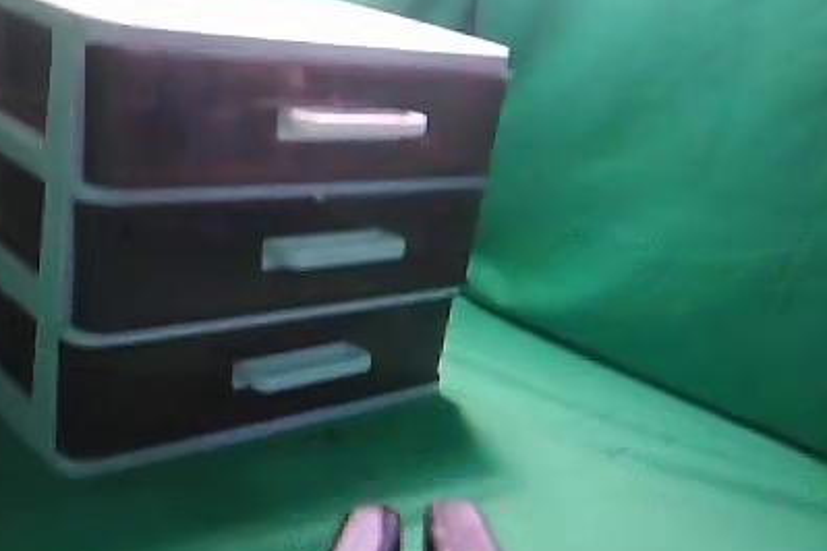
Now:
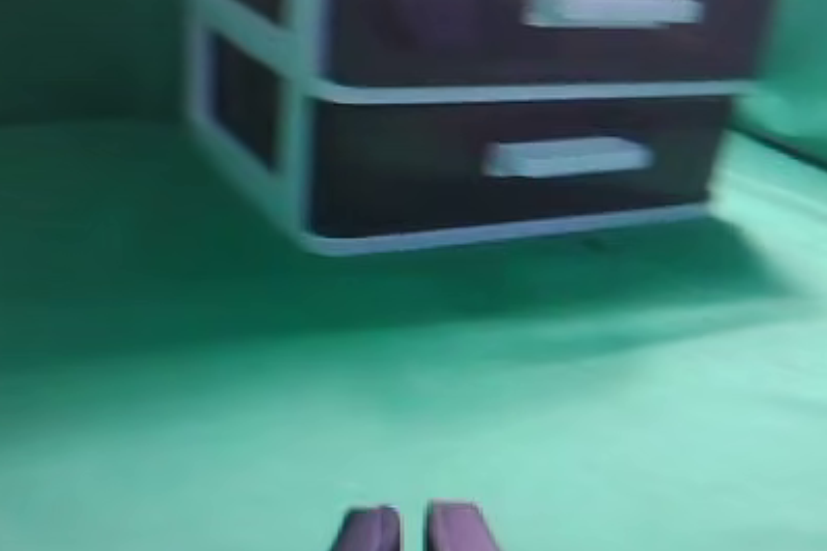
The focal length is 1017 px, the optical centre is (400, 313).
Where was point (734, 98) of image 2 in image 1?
[448, 300]
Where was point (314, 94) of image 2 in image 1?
[65, 338]
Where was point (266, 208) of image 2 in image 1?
[26, 429]
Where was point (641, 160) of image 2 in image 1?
[366, 365]
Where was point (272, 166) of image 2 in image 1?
[28, 391]
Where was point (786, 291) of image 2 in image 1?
[496, 471]
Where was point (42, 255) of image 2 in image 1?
out of view
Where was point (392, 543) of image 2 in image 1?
on the gripper
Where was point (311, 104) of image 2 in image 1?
[63, 347]
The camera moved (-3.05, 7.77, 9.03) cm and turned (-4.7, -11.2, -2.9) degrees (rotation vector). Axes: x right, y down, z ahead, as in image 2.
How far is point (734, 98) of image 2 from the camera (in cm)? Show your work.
Same point in image 1: (448, 300)
Lens distortion: small
Corrected for the turn = (448, 300) rotated by (4.7, 11.2, 2.9) degrees = (655, 222)
Parallax in y = 222 - 98 = 124 px
Pixels from centre = 222 - 313 = -91 px
Depth = (focal length × move down - pixels from centre × move ahead) / parallax = (1017 × 7.77 - (-91) × 9.03) / 124 = (7902.09 - (-821.73)) / 124 = 8723.82 / 124 = 70.4 cm
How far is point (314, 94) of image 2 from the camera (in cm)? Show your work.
Same point in image 1: (65, 338)
Lens distortion: small
Corrected for the turn = (65, 338) rotated by (4.7, 11.2, 2.9) degrees = (275, 244)
Parallax in y = 244 - 94 = 150 px
Pixels from centre = 244 - 313 = -69 px
Depth = (focal length × move down - pixels from centre × move ahead) / parallax = (1017 × 7.77 - (-69) × 9.03) / 150 = (7902.09 - (-623.07)) / 150 = 8525.16 / 150 = 56.8 cm
